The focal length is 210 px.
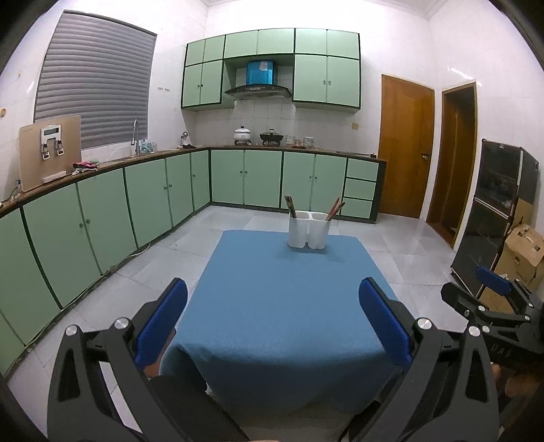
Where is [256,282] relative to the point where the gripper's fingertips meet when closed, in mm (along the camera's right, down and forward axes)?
(-50, 139, 457)

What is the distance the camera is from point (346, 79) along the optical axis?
74.50 inches

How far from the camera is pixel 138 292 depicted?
110.9 centimetres

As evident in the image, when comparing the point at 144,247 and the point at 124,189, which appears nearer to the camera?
the point at 124,189

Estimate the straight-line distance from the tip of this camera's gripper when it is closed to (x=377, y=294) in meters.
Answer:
0.065

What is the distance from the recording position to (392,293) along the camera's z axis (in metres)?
0.534

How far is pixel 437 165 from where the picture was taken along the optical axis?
7.416ft

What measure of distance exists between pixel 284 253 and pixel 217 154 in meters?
2.144

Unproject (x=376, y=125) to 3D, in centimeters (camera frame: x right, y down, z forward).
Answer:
(142.1, -134.3, 241.2)

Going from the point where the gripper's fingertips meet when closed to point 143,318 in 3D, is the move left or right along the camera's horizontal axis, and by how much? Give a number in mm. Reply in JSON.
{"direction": "left", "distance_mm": 60}

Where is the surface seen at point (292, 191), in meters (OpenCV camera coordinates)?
(0.225, -0.373, 2.477)

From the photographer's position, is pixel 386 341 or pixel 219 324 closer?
pixel 386 341

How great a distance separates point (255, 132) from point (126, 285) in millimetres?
2527

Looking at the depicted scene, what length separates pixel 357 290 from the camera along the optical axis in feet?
1.848

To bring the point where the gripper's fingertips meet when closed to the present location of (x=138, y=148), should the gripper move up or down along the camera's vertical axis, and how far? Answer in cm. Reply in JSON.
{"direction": "up", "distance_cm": 80.4}

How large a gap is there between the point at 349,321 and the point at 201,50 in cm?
330.1

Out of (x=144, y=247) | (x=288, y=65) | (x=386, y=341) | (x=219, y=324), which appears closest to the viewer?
(x=386, y=341)

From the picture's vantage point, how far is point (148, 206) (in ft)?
5.137

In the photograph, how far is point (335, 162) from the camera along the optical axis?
2228 millimetres

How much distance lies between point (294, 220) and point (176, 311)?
65.2cm

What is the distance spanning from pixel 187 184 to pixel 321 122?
1909 millimetres

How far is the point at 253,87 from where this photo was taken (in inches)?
84.34

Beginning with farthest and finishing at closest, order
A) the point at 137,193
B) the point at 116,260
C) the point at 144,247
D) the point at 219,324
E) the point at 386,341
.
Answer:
1. the point at 144,247
2. the point at 137,193
3. the point at 116,260
4. the point at 219,324
5. the point at 386,341

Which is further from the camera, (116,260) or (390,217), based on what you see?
(390,217)

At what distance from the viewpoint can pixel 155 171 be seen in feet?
5.200

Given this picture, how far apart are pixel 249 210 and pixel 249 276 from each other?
2.046 m

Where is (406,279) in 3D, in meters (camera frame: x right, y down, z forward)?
(1.062, 0.455, 1.373)
